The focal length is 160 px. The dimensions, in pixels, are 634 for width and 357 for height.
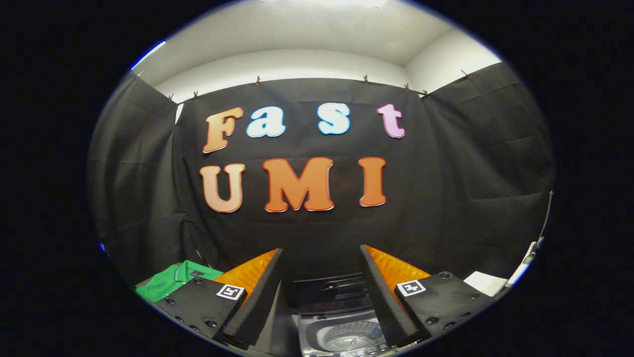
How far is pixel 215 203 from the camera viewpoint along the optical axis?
901 millimetres

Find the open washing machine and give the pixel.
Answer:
(342,334)

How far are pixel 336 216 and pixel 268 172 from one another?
489 mm

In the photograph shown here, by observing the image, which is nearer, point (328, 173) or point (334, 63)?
point (328, 173)

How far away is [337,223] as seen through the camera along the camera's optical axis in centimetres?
91.7

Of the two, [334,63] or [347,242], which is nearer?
[347,242]

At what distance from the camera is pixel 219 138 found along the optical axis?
90.6cm

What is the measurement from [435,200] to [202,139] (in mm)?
1776

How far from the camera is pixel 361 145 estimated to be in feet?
3.127

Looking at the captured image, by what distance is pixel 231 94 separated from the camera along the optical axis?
93.4 centimetres

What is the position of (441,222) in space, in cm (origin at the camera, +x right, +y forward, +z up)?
(90.0, 94.4, -32.4)

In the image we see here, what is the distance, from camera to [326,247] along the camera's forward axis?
912 millimetres

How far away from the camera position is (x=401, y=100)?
1014 mm

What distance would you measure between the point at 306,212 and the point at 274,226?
0.218 m

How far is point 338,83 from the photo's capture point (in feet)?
3.234

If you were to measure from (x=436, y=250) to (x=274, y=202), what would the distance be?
126.3 centimetres

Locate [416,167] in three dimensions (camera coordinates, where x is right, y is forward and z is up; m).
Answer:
(0.657, 0.980, 0.142)

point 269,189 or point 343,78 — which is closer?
point 269,189
